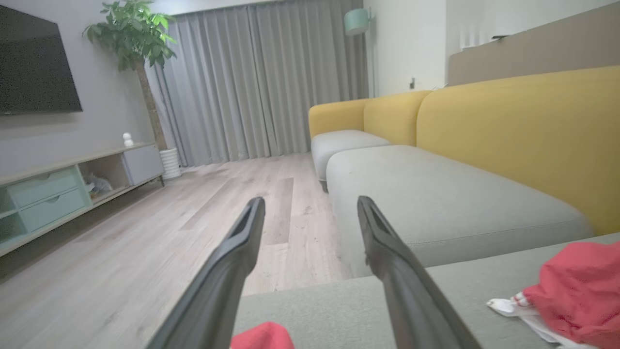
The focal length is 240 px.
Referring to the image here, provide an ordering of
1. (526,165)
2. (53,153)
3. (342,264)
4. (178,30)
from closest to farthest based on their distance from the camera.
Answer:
(526,165) < (342,264) < (53,153) < (178,30)

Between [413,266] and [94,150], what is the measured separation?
113.17 inches

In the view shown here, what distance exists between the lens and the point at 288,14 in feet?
10.02

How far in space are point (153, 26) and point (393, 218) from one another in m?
3.13

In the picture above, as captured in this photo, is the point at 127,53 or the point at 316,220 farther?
the point at 127,53

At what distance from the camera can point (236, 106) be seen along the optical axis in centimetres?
334.4

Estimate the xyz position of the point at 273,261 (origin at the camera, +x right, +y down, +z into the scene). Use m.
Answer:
(-0.164, 0.344, 1.069)

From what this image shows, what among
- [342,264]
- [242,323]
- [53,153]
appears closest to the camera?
[242,323]

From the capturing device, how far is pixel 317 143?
2.11 meters

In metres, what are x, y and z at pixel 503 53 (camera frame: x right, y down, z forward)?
(0.969, -0.664, 1.141)

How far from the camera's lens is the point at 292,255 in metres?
1.09

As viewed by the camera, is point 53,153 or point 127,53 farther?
point 127,53

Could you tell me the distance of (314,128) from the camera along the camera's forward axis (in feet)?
8.92

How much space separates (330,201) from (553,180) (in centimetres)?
114.4

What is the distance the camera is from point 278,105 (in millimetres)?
3374

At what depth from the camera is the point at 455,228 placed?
1.777ft

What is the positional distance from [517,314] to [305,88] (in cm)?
342.4

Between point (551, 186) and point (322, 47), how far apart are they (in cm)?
318.6

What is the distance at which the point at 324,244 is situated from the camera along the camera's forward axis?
1144 mm

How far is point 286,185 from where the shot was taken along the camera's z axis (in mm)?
2098

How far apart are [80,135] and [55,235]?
0.87m

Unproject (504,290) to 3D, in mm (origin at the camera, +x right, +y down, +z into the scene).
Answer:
(269, 146, 316)

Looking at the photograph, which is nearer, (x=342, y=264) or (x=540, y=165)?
(x=540, y=165)
